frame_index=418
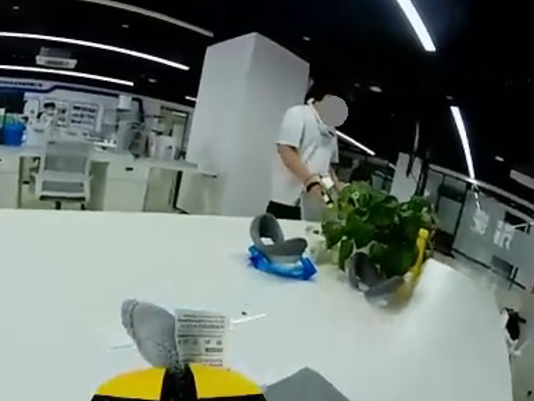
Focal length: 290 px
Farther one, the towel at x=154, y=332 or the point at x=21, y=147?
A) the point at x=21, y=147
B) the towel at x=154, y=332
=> A)
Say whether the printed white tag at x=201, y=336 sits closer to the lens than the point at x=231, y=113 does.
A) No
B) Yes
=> B)
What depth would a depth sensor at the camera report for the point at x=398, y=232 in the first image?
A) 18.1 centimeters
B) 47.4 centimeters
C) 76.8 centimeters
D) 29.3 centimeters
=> C)
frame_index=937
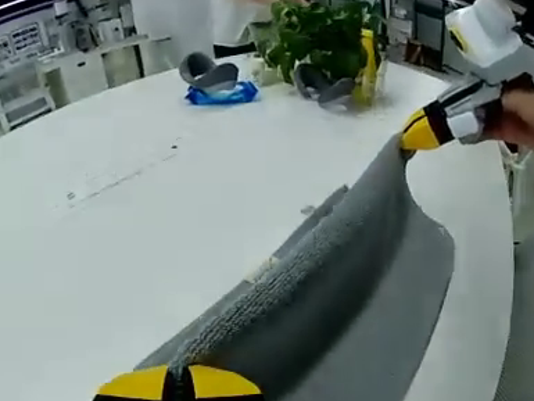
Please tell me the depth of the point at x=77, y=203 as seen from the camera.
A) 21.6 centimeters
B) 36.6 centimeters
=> B)
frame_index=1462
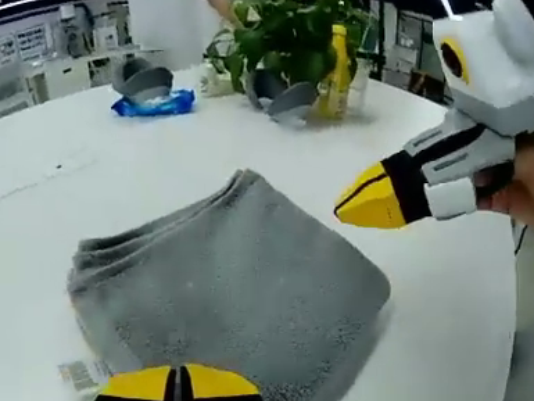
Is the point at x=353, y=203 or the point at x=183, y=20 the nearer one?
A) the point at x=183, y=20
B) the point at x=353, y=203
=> B)
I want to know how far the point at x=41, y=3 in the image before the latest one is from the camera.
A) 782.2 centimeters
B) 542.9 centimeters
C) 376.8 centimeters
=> C)
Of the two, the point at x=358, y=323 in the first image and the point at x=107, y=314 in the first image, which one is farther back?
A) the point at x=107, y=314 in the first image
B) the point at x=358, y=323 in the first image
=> B)
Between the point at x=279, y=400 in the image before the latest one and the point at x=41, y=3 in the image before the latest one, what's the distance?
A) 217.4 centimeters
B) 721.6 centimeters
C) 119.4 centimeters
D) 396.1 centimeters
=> B)
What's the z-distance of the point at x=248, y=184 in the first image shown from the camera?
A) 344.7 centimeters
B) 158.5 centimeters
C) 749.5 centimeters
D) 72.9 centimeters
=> A)
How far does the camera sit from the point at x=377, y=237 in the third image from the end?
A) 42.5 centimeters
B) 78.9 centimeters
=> B)
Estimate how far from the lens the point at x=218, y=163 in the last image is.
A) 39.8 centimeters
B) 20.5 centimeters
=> A)
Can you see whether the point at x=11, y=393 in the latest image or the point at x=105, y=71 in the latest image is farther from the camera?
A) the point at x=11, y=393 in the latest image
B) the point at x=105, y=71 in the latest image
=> B)
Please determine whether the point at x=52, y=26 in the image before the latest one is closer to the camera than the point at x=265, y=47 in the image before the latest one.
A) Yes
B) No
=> B)
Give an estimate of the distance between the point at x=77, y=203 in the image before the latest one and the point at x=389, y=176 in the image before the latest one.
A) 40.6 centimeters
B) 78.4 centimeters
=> A)
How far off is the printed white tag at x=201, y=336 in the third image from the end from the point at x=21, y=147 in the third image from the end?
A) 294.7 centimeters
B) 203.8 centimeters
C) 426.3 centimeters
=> A)
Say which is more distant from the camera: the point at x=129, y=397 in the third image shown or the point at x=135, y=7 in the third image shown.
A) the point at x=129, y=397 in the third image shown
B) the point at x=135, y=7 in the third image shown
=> B)
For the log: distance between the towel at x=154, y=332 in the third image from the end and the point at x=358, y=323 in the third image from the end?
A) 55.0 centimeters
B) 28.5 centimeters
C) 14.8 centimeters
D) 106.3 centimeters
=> A)
